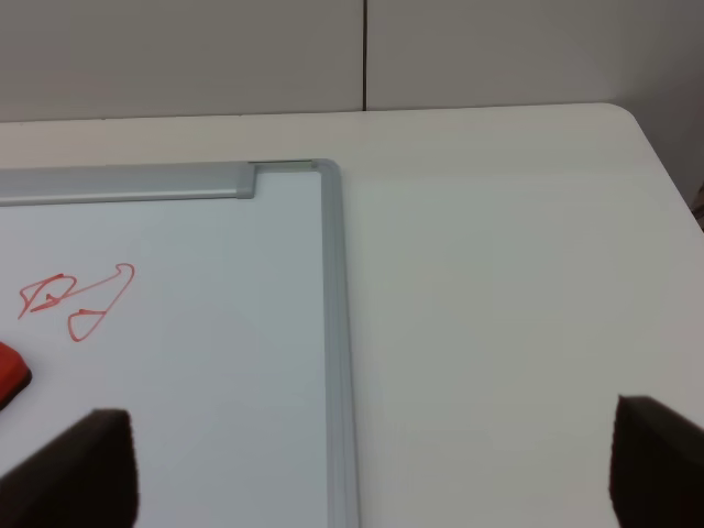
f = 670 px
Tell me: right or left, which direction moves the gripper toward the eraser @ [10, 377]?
left

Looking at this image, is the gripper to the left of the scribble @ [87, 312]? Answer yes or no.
no

